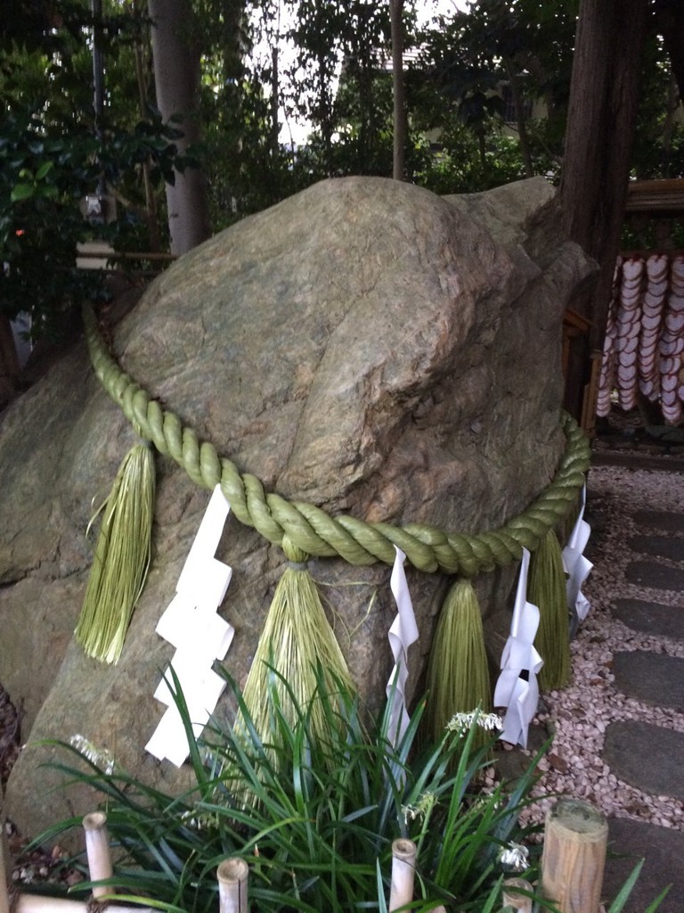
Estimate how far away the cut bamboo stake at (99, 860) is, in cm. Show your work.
Endpoints: (93, 812), (104, 895)
Physical size ≈ 12.8 cm
Size in the image = √((104 − 93)² + (895 − 812)²) = 84 px
Focal length ≈ 740 px
Distance from the camera = focal length × physical size / size in the image = 740 × 12.8 / 84 = 112.8 cm
